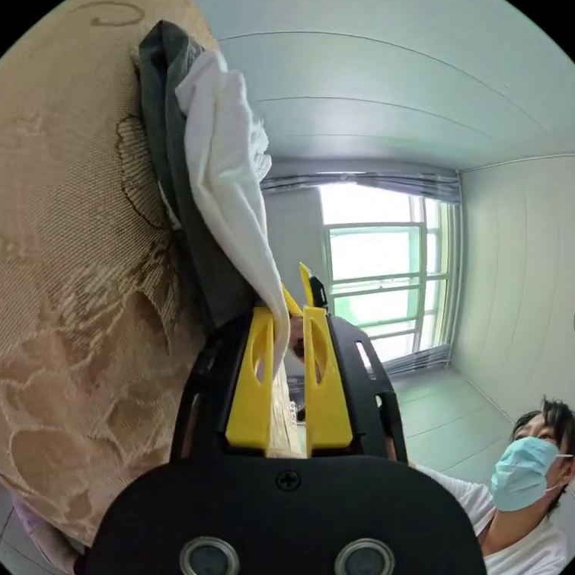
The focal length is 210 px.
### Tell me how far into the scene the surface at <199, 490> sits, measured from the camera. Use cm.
3.5 cm

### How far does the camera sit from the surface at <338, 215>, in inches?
93.2 in

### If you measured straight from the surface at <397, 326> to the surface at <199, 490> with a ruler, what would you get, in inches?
122.6 in

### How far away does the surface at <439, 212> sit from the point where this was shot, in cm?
246.6 cm

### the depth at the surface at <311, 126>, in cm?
149.5 cm

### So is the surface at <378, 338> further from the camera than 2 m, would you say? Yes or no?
yes

